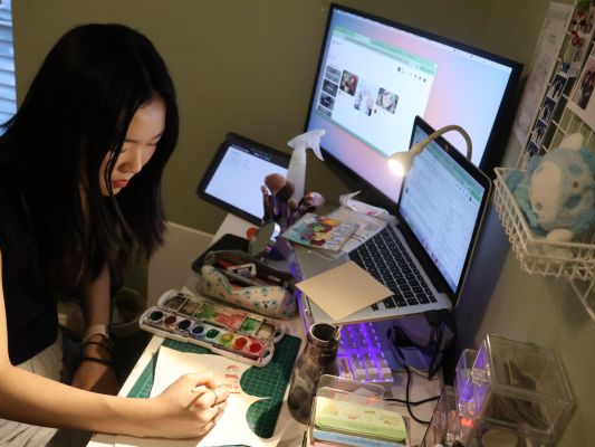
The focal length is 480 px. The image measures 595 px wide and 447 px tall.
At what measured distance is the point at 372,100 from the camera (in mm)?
1311

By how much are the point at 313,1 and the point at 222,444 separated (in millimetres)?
1240

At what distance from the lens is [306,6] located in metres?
1.46

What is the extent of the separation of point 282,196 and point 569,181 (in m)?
0.79

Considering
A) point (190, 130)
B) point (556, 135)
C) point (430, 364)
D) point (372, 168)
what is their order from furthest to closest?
point (190, 130)
point (372, 168)
point (430, 364)
point (556, 135)

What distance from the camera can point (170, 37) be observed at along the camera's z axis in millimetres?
1605

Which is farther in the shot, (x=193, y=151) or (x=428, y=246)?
(x=193, y=151)

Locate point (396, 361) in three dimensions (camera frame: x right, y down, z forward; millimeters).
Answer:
(210, 292, 1020)

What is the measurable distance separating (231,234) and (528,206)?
0.91 m

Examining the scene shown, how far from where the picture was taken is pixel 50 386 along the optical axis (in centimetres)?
82

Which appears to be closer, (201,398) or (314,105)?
(201,398)

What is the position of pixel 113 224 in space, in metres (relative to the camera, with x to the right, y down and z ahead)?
(-0.40, 0.00, 1.02)

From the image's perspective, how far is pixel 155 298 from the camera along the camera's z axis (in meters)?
1.96

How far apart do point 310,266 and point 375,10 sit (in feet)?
2.66

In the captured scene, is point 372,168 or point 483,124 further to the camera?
point 372,168

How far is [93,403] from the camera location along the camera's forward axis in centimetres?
80

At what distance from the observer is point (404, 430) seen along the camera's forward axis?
2.25 ft

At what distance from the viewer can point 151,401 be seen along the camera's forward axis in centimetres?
80

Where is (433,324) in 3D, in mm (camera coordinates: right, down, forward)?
(255, 189, 904)

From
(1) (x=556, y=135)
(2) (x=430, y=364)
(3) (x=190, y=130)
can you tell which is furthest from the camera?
(3) (x=190, y=130)

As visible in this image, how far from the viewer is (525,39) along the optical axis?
3.43 ft

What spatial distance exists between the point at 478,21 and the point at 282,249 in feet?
2.78

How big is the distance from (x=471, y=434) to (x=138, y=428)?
0.51 metres
